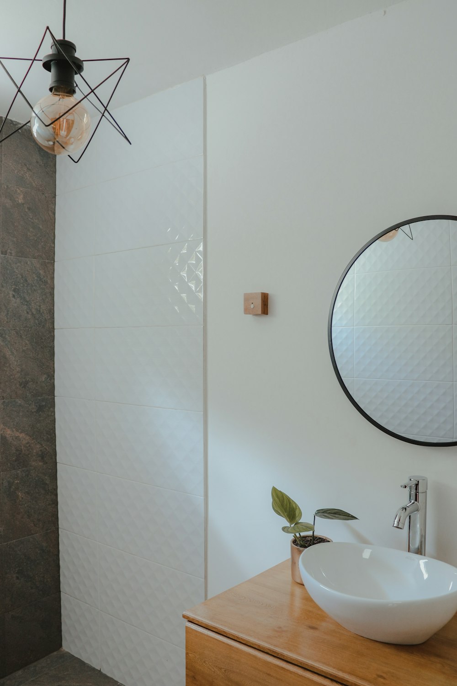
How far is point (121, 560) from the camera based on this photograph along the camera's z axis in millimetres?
2363

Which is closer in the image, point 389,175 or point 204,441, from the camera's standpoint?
point 389,175

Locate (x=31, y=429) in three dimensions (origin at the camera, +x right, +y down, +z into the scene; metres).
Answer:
(-0.96, 0.42, 2.53)

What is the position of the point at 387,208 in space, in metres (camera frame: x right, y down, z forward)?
(0.51, -0.43, 1.66)

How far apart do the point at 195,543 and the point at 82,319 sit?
117cm

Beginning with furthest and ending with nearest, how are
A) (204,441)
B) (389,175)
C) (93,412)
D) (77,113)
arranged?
(93,412) → (204,441) → (389,175) → (77,113)

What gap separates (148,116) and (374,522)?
1856mm

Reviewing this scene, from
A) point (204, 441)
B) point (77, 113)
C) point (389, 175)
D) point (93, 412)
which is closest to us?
point (77, 113)

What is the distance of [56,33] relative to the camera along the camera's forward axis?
181 cm

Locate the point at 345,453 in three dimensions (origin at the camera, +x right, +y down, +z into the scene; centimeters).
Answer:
(39, 36, 173)

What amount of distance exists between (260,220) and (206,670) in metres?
1.44

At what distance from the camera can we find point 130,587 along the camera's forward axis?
2326 mm

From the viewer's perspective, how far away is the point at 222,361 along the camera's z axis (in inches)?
80.3

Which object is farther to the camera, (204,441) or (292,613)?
(204,441)

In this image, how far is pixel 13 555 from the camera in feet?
8.04

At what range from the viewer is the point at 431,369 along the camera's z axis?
1.56 metres

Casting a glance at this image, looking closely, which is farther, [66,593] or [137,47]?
[66,593]

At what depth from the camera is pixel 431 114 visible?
157 cm

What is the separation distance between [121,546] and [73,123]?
182 cm

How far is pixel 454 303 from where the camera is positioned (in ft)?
5.01

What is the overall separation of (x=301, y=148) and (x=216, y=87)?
0.49m

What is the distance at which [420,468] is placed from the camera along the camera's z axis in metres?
1.58

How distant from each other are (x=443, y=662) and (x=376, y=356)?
32.8 inches
